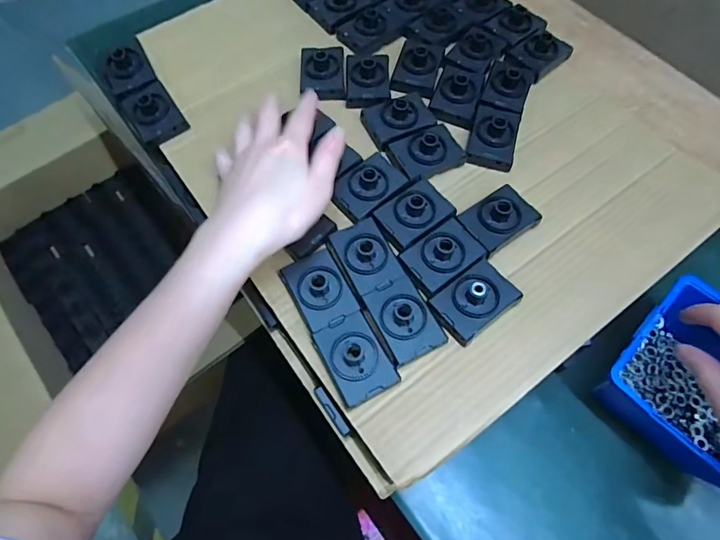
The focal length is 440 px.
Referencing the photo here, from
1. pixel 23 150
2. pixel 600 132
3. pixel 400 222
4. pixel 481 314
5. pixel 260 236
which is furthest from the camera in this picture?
pixel 23 150

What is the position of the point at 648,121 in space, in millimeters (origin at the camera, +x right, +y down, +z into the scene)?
(290, -149, 442)

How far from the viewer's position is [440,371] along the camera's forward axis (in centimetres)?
31.5

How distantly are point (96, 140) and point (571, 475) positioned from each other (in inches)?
41.17

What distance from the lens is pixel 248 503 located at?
0.542 m

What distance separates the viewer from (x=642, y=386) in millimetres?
346

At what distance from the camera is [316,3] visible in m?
0.465

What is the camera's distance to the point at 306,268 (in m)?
0.335

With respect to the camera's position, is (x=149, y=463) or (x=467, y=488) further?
(x=149, y=463)

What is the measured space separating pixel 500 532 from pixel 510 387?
0.351ft

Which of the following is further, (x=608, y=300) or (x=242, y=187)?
(x=608, y=300)

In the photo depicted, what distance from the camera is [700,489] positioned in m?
0.324

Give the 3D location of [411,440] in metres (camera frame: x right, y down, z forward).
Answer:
(0.035, 0.114, 0.293)

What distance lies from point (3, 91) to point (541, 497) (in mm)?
1956

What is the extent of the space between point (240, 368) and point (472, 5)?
0.510m

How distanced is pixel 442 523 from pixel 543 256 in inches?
8.58

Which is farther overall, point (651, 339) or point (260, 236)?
point (651, 339)

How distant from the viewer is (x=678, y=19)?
1.624ft

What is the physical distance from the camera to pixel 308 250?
1.126 feet

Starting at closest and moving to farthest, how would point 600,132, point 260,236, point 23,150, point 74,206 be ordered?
point 260,236 < point 600,132 < point 23,150 < point 74,206

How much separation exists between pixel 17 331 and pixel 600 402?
936 mm

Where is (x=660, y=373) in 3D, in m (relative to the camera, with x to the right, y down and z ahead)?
(0.240, 0.083, 0.350)

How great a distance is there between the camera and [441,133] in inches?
15.44
